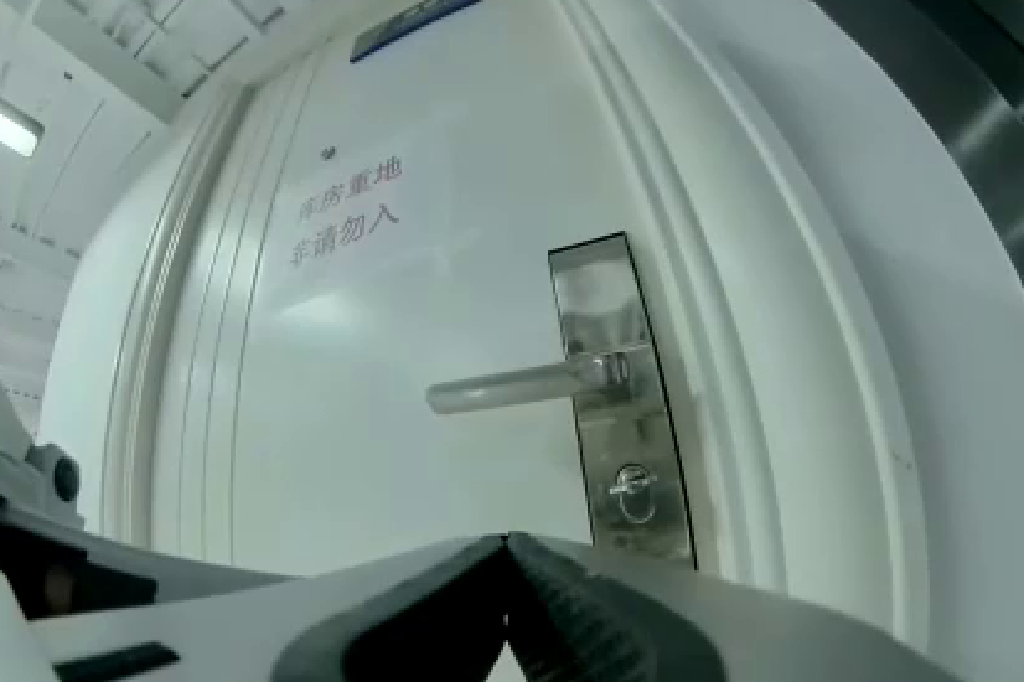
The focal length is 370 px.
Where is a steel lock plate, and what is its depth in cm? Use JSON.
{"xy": [601, 301], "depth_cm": 28.4}
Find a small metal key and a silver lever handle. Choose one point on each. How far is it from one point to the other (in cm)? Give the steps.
Small metal key: pixel (631, 492), depth ~ 23.6 cm
Silver lever handle: pixel (516, 385), depth ~ 23.5 cm
Gap across the image ~ 10.5 cm
Depth gap = 23.6 - 23.5 = 0.1 cm
Distance = sqrt(gap across the image**2 + depth gap**2) = sqrt(10.5**2 + 0.1**2) = 10.5 cm
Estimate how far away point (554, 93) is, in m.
0.38
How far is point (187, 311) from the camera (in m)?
0.56
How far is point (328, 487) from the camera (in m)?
0.34
